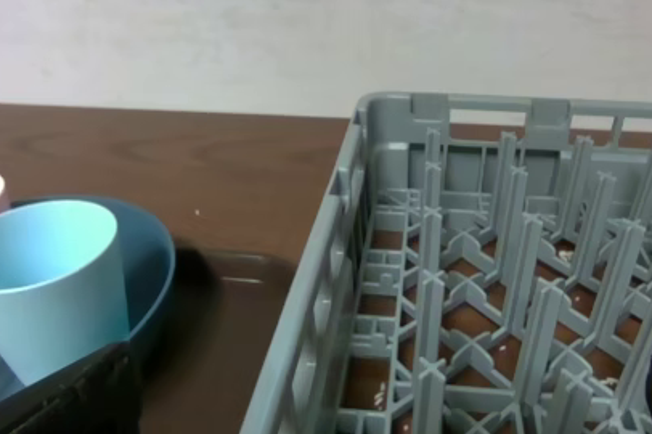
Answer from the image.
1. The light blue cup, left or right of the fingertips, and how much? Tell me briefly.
For the light blue cup: 194 mm left.
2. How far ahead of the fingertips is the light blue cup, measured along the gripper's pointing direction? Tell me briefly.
168 mm from the fingertips.
